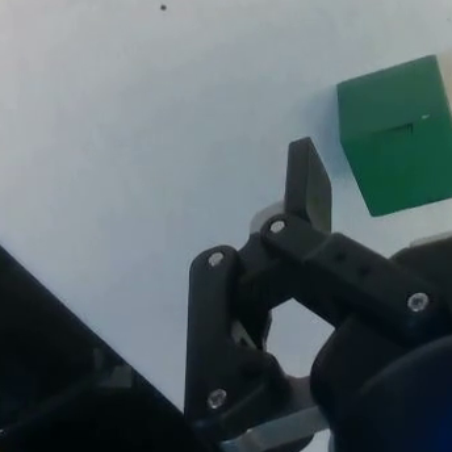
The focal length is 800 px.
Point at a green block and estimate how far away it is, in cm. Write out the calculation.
Location: (402, 135)
Edges: (380, 71), (418, 206)
Size in pixels = √((418 − 380)² + (206 − 71)²) = 140 px
Physical size ≈ 6.7 cm
Depth = focal length × physical size / size in pixels = 800 × 6.7 / 140 = 38.3 cm
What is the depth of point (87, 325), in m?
0.51
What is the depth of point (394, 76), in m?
0.38
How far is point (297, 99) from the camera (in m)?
0.40
